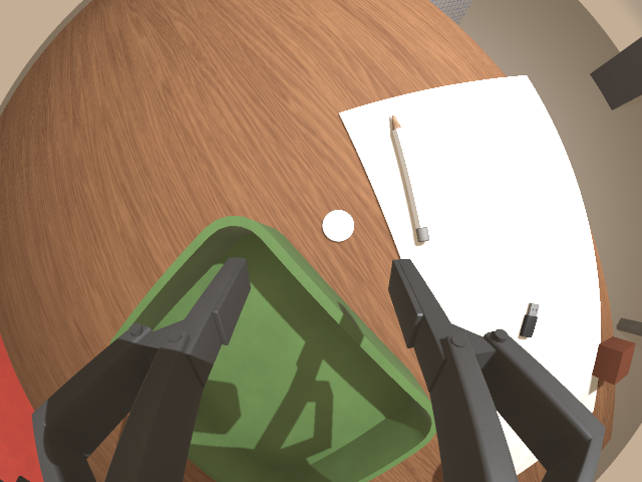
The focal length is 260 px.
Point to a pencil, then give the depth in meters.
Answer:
(410, 181), 0.188 meters

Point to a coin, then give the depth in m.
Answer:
(338, 225), 0.198 m

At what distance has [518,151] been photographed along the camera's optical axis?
19.5 centimetres

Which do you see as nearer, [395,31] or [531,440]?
[531,440]

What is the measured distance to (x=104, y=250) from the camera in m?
0.206

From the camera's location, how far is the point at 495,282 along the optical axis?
0.631ft

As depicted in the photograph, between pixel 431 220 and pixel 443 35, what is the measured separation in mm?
215

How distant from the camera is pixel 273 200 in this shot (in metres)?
0.202

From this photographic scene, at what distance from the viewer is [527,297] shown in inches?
7.51

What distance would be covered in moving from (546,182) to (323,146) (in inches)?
9.03

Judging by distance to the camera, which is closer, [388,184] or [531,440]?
[531,440]

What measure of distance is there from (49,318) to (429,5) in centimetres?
63.7

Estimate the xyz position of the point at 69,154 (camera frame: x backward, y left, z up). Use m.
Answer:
(-0.212, 0.324, 0.112)

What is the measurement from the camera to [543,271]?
19.1 cm

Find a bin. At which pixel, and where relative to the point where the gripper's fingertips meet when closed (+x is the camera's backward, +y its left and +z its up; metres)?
[289,370], offset (-0.081, 0.025, -0.090)

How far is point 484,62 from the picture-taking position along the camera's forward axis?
0.660 feet

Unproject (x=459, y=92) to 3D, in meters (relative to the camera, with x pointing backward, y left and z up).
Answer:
(-0.198, -0.133, 0.142)

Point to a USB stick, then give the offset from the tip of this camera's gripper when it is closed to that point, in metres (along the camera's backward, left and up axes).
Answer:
[530,320], offset (-0.069, -0.197, -0.060)

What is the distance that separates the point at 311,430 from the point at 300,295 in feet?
0.420

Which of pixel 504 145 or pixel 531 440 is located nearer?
pixel 531 440

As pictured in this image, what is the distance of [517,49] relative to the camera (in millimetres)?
1068
